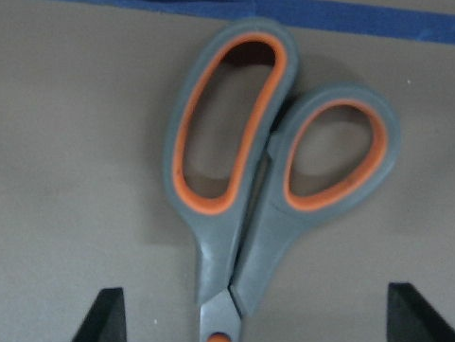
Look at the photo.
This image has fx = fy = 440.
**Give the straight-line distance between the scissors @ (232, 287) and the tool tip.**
8 millimeters in a straight line.

